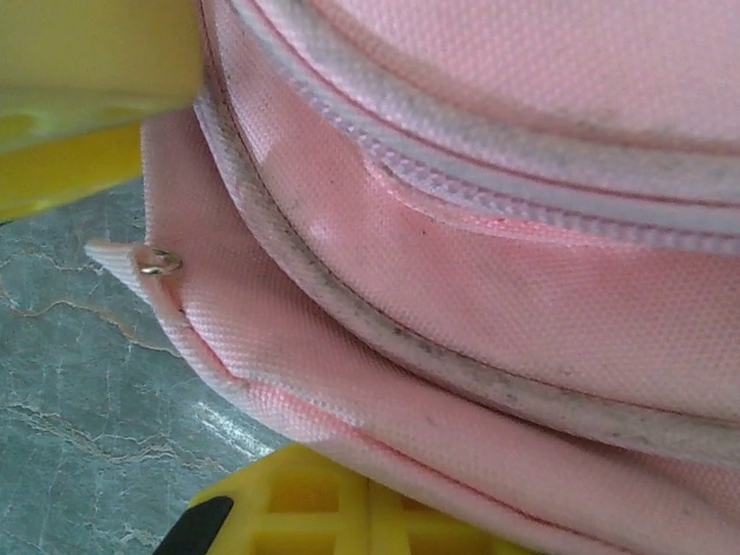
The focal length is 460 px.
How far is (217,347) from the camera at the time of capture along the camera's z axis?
0.217 feet

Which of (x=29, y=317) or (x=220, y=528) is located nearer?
(x=220, y=528)

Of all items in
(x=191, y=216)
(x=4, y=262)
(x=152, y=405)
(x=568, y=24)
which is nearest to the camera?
(x=568, y=24)

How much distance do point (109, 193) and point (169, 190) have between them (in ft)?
0.394

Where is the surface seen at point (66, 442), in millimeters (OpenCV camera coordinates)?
(-110, 60, 165)

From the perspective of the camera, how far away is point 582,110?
4.8 cm

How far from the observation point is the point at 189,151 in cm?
7.7

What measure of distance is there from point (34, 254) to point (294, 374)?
17.0cm

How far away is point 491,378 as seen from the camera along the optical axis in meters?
0.058

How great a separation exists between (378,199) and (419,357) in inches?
0.87

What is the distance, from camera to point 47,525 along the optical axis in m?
0.162

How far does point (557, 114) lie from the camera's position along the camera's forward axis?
4.8 cm

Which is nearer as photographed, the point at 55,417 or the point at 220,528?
the point at 220,528

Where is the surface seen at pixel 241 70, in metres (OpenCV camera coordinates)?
(-0.019, -0.031, 0.068)

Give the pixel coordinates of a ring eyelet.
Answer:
[160, 262]

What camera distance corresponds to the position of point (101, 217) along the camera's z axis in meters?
0.174

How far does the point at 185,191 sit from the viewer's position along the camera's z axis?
0.076 metres
